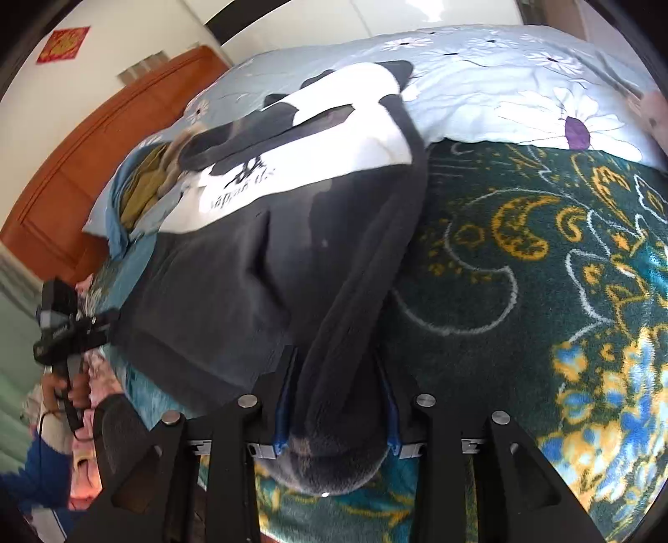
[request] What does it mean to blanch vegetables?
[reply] Boil briefly, then cool in ice water
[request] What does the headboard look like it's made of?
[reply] It looks like it's made of reddish-brown wood.
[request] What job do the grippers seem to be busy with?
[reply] They seem to be handling a dark grey and white garment on a bed, perhaps to fold it.
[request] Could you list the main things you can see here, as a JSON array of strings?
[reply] ["dark grey and white garment", "bed", "wooden headboard", "floral bedding", "folded clothes", "black gripper jaws", "person's hand", "red wall decoration", "curtain"]
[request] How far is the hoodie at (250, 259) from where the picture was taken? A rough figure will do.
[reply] 17 cm.
